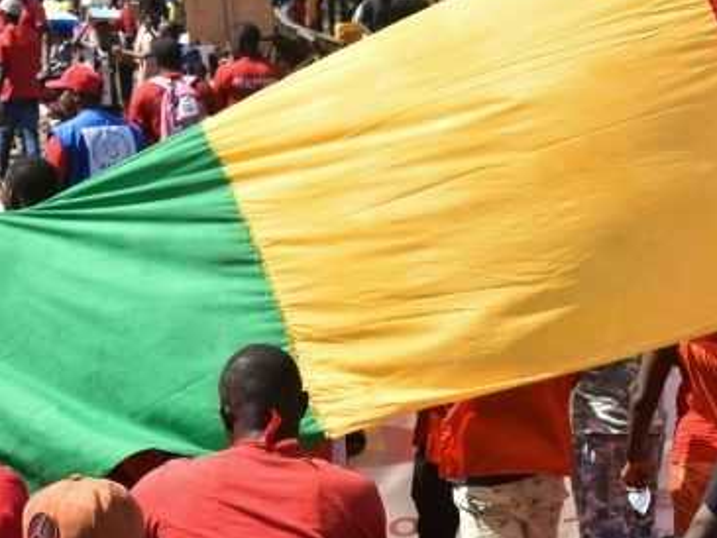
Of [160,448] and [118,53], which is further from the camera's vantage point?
[118,53]

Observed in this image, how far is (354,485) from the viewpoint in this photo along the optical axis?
17.0 ft

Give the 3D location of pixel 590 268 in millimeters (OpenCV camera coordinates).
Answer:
(566, -2, 6106)

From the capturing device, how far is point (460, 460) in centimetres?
720

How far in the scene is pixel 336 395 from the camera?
6194 millimetres

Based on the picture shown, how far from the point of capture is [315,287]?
20.7ft

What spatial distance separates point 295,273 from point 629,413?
1.89 m

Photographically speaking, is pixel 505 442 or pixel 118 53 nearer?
pixel 505 442

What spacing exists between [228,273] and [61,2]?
2086 cm

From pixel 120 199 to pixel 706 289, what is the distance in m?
1.59

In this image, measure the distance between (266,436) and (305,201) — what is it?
1150mm

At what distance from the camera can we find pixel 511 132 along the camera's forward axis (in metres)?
6.30

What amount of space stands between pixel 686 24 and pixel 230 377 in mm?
1702

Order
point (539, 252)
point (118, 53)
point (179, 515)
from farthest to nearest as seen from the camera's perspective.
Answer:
point (118, 53) > point (539, 252) > point (179, 515)

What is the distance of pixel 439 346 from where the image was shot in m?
6.12

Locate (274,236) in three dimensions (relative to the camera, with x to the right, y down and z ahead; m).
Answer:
(-0.21, -0.08, 6.38)

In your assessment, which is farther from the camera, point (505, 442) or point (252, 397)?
point (505, 442)

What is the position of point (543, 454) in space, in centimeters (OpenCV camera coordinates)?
(53, 53, 720)

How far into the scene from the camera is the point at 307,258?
20.8 feet

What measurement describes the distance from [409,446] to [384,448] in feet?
0.31

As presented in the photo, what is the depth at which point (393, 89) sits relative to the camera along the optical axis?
21.0 feet

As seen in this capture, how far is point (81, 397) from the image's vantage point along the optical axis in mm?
6367

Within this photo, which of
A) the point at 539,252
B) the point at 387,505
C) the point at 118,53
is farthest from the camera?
the point at 118,53
